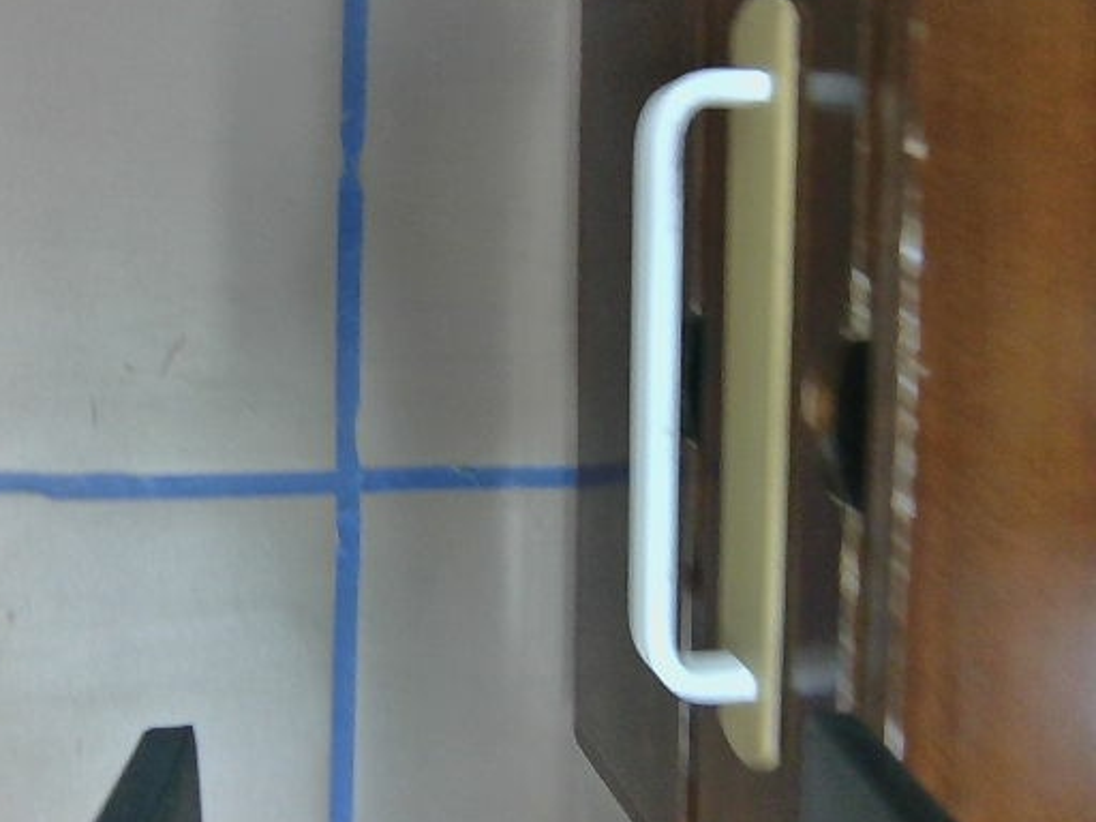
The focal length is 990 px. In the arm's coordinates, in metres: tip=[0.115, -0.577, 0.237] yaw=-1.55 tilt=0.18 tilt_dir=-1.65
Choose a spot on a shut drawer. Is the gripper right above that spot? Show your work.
Shut drawer: pixel (609, 296)
Where the gripper would land: (338, 455)
Gap right in the picture ~ 0.102 m
Gap up in the picture ~ 0.064 m
Picture right, in the arm's axes = (cos(yaw), sin(yaw)) = (cos(-1.55), sin(-1.55)) = (0.021, -1.000)
Picture up, in the arm's axes = (-sin(yaw), cos(yaw)) = (1.000, 0.021)
Move = gap right * picture right + gap up * picture up = 0.102 * (0.021, -1.000) + 0.064 * (1.000, 0.021) = (0.066, -0.101) m
Target = tip + move = (0.115, -0.577) + (0.066, -0.101) = (0.181, -0.678) m
Distance to move = sqrt(0.066**2 + (-0.101)**2) = 0.121 m
Lined up (within 0.02 m)? 0.121 >= 0.02, so no
